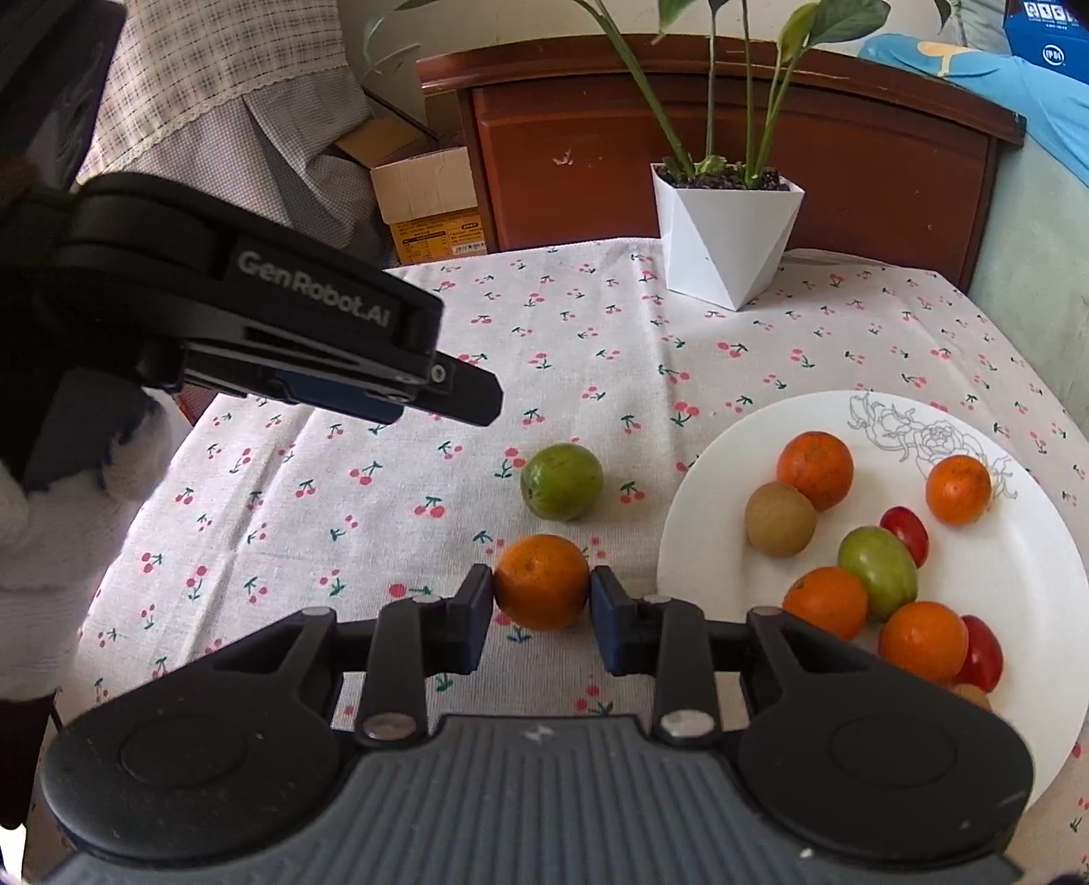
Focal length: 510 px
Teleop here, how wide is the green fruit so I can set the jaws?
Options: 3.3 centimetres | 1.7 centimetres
3.3 centimetres
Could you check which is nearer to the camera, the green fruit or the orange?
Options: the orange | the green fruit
the orange
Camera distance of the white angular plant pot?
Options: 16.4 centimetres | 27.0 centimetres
27.0 centimetres
